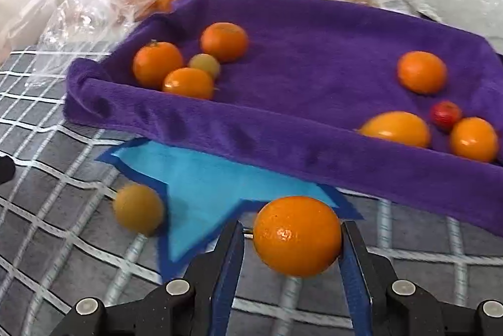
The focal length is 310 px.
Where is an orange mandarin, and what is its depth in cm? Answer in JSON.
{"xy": [297, 236], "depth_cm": 10.2}
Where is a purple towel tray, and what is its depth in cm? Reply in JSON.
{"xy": [285, 135], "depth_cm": 16.6}
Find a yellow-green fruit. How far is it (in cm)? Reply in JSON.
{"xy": [138, 209], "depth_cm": 14.3}
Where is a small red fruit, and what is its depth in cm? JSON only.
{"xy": [445, 114], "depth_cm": 19.9}
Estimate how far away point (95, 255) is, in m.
0.138
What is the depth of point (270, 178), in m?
0.182
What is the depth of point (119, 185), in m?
0.174
